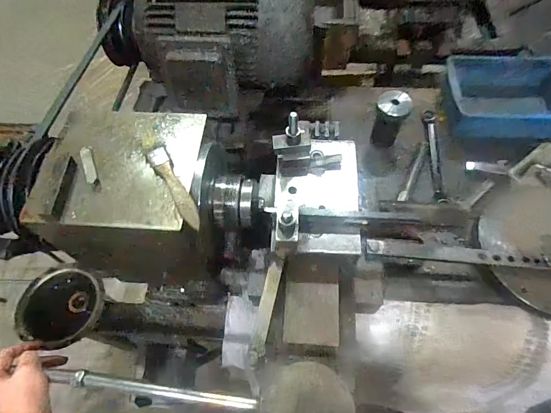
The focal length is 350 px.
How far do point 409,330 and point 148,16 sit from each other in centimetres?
66.3

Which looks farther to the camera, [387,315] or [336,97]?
[336,97]

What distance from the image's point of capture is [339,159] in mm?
500

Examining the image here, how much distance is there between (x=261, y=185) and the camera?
1.839 ft

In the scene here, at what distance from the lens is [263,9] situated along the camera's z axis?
21.99 inches

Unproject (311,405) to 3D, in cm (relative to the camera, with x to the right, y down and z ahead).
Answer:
(3.9, 21.6, 38.5)

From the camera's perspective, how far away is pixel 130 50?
0.658 metres

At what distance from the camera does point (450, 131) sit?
0.787 m

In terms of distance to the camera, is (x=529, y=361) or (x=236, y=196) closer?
(x=236, y=196)

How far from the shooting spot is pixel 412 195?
0.701 metres

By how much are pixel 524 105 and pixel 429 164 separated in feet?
0.898

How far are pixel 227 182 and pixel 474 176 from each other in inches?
21.39

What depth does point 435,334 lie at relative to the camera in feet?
1.794

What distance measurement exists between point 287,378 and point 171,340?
29.0 centimetres

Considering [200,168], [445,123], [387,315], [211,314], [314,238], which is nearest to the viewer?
[200,168]

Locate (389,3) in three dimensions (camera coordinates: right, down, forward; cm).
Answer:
(26.6, -47.5, 82.8)

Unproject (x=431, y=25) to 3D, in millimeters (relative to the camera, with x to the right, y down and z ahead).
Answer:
(388, -449, 881)

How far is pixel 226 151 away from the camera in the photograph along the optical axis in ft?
2.263

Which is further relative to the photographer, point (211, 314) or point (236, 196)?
point (211, 314)

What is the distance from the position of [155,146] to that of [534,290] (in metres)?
0.507

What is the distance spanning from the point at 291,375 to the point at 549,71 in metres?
0.799

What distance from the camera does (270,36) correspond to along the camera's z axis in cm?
58.2

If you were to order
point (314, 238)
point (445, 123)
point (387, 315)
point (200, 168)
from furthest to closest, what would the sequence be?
point (445, 123) > point (387, 315) > point (314, 238) > point (200, 168)
